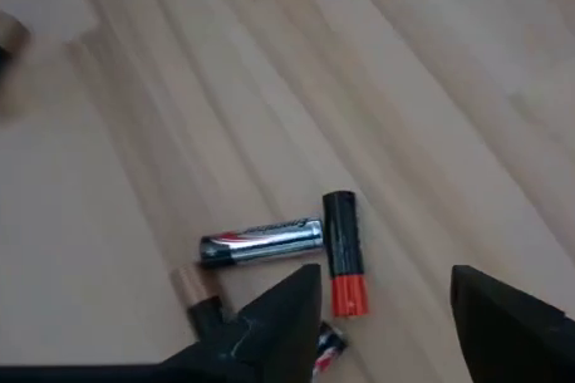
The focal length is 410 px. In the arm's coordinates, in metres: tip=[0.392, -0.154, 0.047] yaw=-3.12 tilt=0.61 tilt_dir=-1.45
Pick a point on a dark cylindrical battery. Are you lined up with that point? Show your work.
Dark cylindrical battery: pixel (347, 268)
Going straight down, the gripper lands at: (383, 292)
Error right in the image ≈ -0.014 m
Error up in the image ≈ 0.009 m
Image right, in the arm's axes = (cos(yaw), sin(yaw)) = (cos(-3.12), sin(-3.12)) = (-1.000, -0.022)
Image up, in the arm's axes = (-sin(yaw), cos(yaw)) = (0.022, -1.000)
Move = error right × image right + error up × image up = -0.014 × (-1.000, -0.022) + 0.009 × (0.022, -1.000) = (0.014, -0.009) m
Goal = tip + move = (0.392, -0.154) + (0.014, -0.009) = (0.406, -0.163) m
Length of the move = √(0.014² + (-0.009)²) = 0.017 m
Lined up (within 0.02 m)? 0.017 < 0.02, so yes
